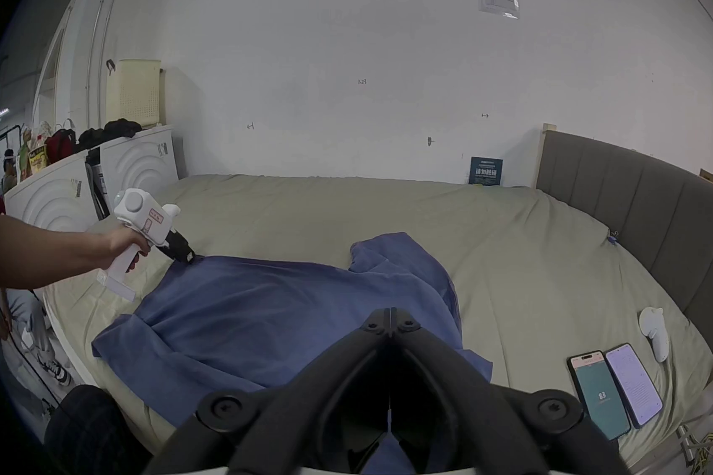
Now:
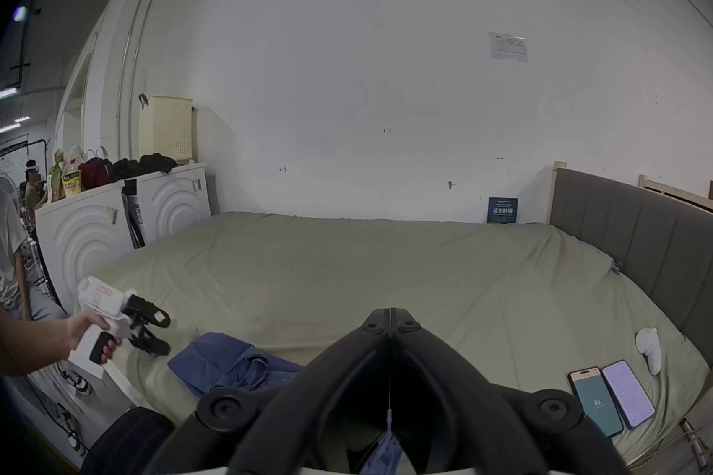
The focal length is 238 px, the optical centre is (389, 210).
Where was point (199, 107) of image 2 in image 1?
[167, 69]
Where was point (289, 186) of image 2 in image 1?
[257, 144]
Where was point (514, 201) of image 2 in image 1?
[499, 162]
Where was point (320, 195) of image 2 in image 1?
[289, 152]
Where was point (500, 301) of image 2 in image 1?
[484, 266]
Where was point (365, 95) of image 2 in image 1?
[340, 45]
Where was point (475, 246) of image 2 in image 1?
[455, 205]
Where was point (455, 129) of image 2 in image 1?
[437, 82]
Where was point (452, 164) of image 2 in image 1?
[433, 119]
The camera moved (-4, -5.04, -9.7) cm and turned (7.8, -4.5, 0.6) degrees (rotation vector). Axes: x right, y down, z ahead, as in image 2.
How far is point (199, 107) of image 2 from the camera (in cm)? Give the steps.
Match in image 1: (167, 69)
Lens distortion: too large to triangulate
Estimated depth: about 133.7 cm
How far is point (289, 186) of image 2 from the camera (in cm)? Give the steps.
Match in image 1: (257, 144)
Lens distortion: too large to triangulate
Estimated depth: about 139.1 cm
